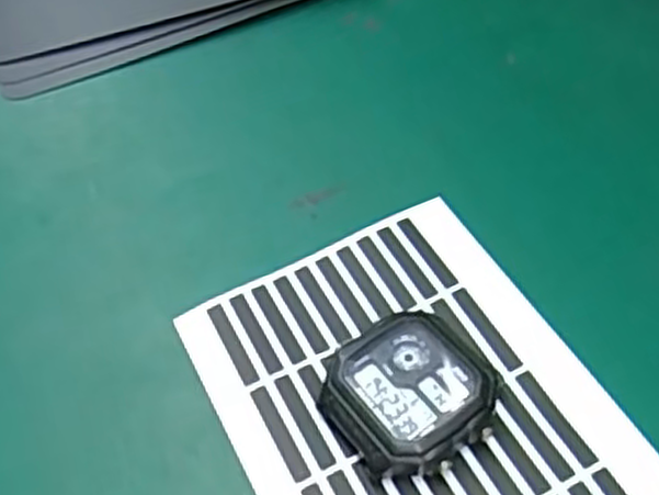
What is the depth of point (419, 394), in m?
0.221
